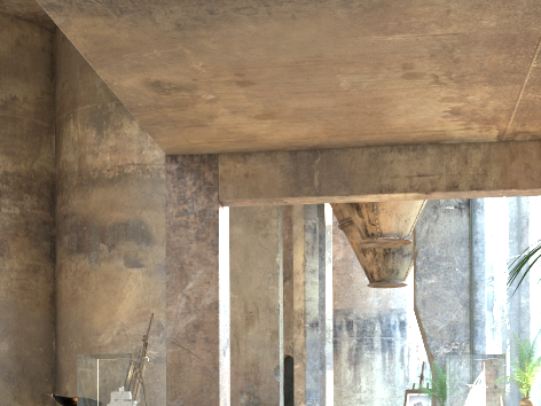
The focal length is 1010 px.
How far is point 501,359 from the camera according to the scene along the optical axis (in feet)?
180

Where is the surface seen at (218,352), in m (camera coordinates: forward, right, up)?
(11.28, -0.59, -1.66)

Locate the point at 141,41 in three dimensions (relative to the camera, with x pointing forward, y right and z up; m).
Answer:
(8.57, -1.04, 1.25)

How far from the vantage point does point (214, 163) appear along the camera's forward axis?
11.7 m

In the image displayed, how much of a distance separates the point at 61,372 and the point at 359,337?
7.99m

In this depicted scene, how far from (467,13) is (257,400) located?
1122cm

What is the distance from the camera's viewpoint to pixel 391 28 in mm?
8336

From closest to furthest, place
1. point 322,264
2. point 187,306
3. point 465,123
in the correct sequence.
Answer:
point 465,123 → point 187,306 → point 322,264

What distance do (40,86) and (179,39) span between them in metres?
20.6

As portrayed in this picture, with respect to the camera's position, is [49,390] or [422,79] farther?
[49,390]

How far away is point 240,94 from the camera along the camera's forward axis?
9.82 m

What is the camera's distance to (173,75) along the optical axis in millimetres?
9304

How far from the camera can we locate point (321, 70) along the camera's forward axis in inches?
363

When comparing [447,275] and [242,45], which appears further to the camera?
[447,275]

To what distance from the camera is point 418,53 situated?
8.86 metres

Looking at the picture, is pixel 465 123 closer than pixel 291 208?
Yes

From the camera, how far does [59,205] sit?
27337mm

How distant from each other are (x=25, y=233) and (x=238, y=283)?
1039cm

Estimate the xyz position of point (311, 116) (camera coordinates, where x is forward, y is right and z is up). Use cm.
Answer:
(1048, 41, 83)

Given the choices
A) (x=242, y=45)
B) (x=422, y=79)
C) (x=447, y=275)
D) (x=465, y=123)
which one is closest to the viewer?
(x=242, y=45)

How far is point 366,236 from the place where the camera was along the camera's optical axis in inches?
629

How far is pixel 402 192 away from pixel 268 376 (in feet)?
24.7

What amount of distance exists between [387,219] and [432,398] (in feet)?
13.9
